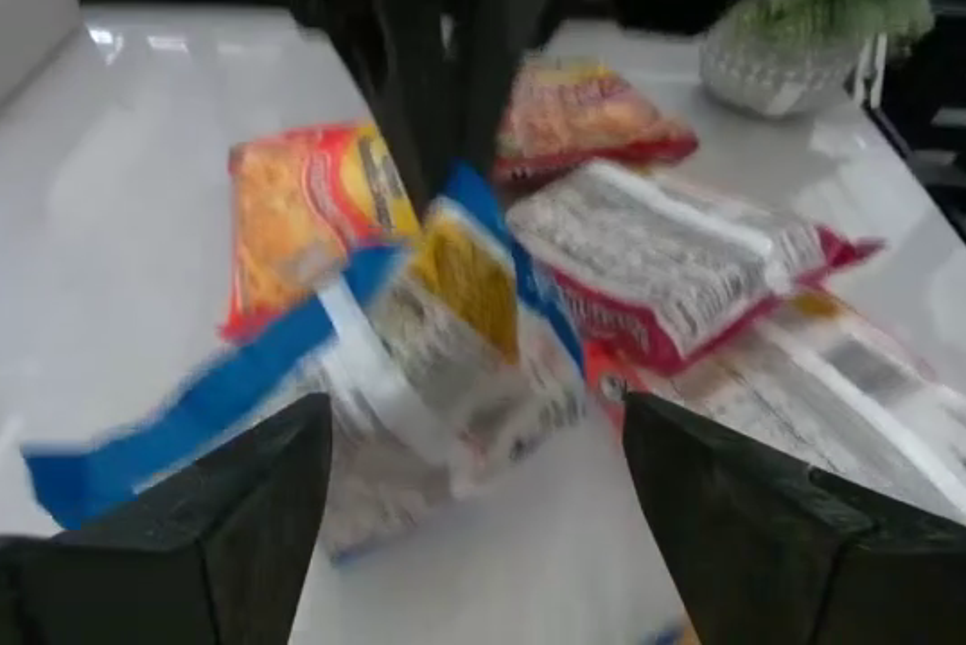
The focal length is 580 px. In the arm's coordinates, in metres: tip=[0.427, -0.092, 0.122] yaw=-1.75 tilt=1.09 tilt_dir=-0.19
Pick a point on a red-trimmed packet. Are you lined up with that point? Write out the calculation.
Red-trimmed packet: at (814, 385)
Where the gripper would land if lowered straight down: (483, 428)
Offset right in the picture ≈ 0.133 m
Offset up in the picture ≈ 0.068 m
Picture right, in the arm's axes = (cos(yaw), sin(yaw)) = (cos(-1.75), sin(-1.75)) = (-0.178, -0.984)
Picture up, in the arm's axes = (-sin(yaw), cos(yaw)) = (0.984, -0.178)
Move = offset right × picture right + offset up × picture up = 0.133 × (-0.178, -0.984) + 0.068 × (0.984, -0.178) = (0.043, -0.143) m
Goal = tip + move = (0.427, -0.092) + (0.043, -0.143) = (0.470, -0.235) m
Distance to move = √(0.043² + (-0.143)²) = 0.149 m
Lined up (within 0.02 m)? 0.149 ≥ 0.02, so no
